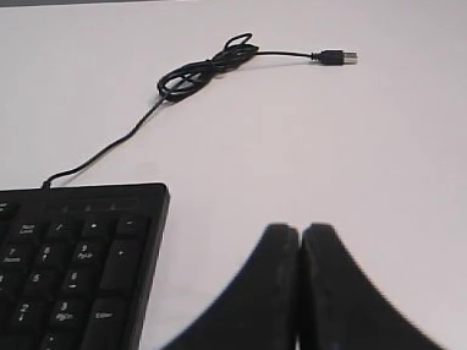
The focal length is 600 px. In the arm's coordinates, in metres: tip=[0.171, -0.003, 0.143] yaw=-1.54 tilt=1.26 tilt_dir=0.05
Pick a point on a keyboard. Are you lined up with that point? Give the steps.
Keyboard: at (23, 277)
Going straight down, the gripper lands: below the image
Error right in the image ≈ -0.144 m
Error up in the image ≈ 0.126 m
Image right, in the arm's axes = (cos(yaw), sin(yaw)) = (cos(-1.54), sin(-1.54)) = (0.031, -1.000)
Image up, in the arm's axes = (-sin(yaw), cos(yaw)) = (1.000, 0.031)
Move = error right · image right + error up · image up = -0.144 · (0.031, -1.000) + 0.126 · (1.000, 0.031) = (0.122, 0.148) m
Goal = tip + move = (0.171, -0.003) + (0.122, 0.148) = (0.293, 0.145) m
Length of the move = √(0.122² + 0.148²) = 0.192 m
Lined up (within 0.02 m)? 0.192 ≥ 0.02, so no
